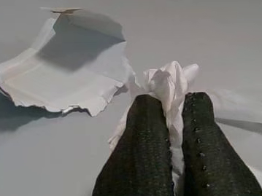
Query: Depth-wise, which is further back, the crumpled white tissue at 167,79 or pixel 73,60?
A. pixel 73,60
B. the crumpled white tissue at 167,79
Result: A.
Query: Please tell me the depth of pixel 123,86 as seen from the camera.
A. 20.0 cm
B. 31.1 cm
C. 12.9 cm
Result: B.
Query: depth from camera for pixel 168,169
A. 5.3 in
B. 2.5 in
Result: B.
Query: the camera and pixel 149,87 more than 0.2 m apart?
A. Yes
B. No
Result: B.
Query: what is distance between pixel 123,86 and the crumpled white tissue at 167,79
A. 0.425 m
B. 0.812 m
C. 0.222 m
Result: C.
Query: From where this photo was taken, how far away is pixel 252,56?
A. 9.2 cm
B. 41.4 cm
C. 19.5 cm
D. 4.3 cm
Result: B.
